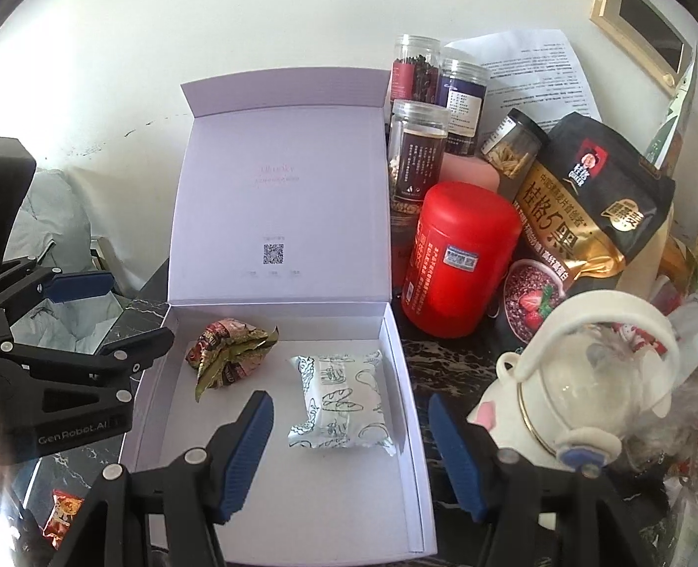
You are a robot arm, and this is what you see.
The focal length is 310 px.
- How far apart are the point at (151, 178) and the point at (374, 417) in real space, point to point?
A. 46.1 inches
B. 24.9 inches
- B.
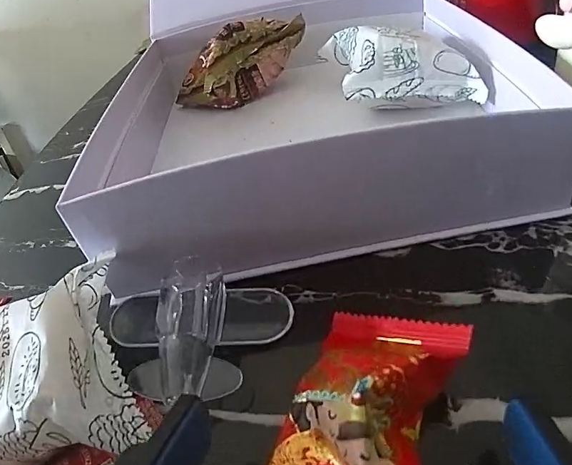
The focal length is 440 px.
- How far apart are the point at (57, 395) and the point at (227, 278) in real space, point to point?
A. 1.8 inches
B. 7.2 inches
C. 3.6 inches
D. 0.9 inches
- C.
